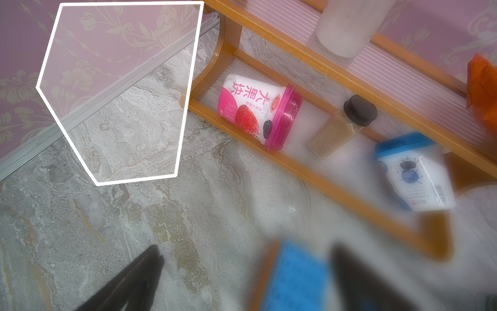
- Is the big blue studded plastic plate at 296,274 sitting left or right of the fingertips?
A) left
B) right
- B
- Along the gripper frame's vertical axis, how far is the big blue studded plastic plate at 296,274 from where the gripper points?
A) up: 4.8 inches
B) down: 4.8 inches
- B
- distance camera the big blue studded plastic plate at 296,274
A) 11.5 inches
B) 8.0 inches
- B
